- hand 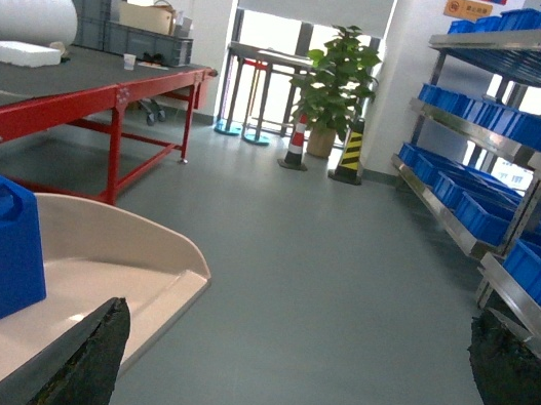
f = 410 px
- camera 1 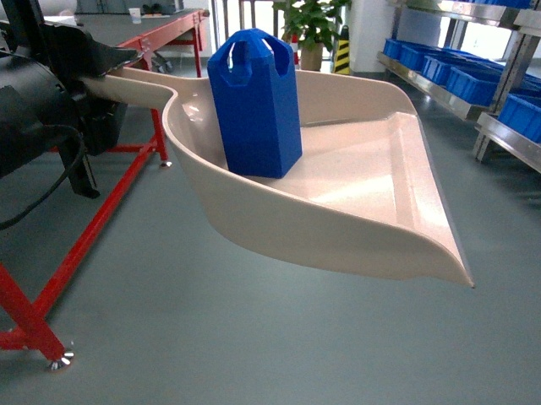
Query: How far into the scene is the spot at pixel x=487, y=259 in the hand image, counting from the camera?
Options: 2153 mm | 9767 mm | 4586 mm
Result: 2153 mm
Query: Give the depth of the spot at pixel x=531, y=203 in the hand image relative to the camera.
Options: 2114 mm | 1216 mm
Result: 2114 mm
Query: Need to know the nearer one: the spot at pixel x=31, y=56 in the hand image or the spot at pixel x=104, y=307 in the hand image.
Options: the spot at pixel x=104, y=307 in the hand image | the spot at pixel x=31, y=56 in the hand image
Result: the spot at pixel x=104, y=307 in the hand image
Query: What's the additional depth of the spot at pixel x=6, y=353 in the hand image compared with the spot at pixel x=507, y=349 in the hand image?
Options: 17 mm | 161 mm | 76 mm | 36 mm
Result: 161 mm
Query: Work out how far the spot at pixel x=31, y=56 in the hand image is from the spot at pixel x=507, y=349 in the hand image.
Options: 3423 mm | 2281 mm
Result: 2281 mm
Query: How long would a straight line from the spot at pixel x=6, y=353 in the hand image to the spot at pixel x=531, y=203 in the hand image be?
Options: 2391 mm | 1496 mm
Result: 2391 mm
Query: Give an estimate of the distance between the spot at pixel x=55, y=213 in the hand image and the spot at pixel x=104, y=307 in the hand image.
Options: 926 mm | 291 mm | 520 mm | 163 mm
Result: 291 mm
